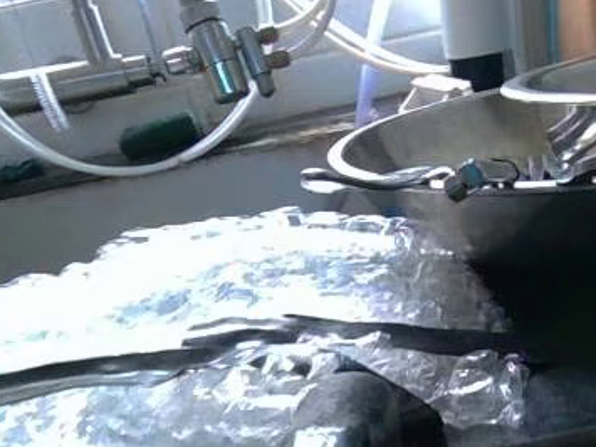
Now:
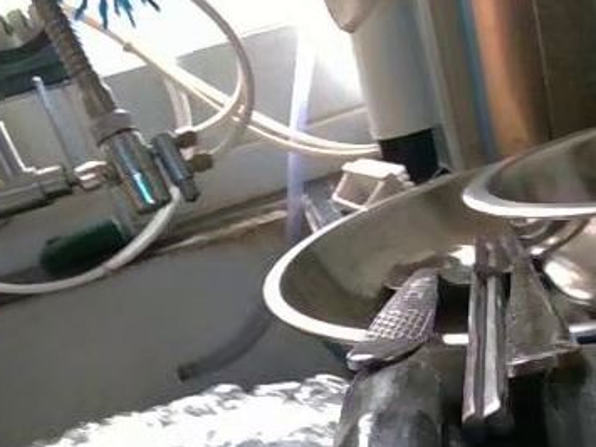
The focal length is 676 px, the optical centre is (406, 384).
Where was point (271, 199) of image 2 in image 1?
[340, 110]
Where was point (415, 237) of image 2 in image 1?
[468, 138]
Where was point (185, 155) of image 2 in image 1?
[265, 50]
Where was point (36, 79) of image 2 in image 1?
out of view
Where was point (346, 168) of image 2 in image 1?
[415, 83]
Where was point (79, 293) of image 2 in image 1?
[152, 180]
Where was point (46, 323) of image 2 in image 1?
[119, 206]
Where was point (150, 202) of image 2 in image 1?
[228, 92]
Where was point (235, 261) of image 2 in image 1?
[301, 162]
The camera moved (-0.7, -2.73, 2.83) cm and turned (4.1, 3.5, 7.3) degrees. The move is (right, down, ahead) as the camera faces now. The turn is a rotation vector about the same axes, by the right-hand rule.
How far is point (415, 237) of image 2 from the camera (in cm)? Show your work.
Match in image 1: (468, 138)
Lens distortion: small
Corrected for the turn = (468, 138) rotated by (-4.1, -3.5, -7.3) degrees = (398, 189)
Parallax in y = 189 - 237 = -48 px
Pixels from centre = 189 - 384 = -195 px
Depth = (focal length · move down - pixels from centre · move ahead) / parallax = (676 · (-2.73) - (-195) · 2.83) / (-48) = (-1845.48 - (-551.85)) / (-48) = -1293.63 / (-48) = 27.0 cm
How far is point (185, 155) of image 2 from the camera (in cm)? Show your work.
Match in image 1: (265, 50)
Lens distortion: small
Corrected for the turn = (265, 50) rotated by (-4.1, -3.5, -7.3) degrees = (189, 126)
Parallax in y = 126 - 155 = -29 px
Pixels from centre = 126 - 384 = -258 px
Depth = (focal length · move down - pixels from centre · move ahead) / parallax = (676 · (-2.73) - (-258) · 2.83) / (-29) = (-1845.48 - (-730.14)) / (-29) = -1115.34 / (-29) = 38.5 cm
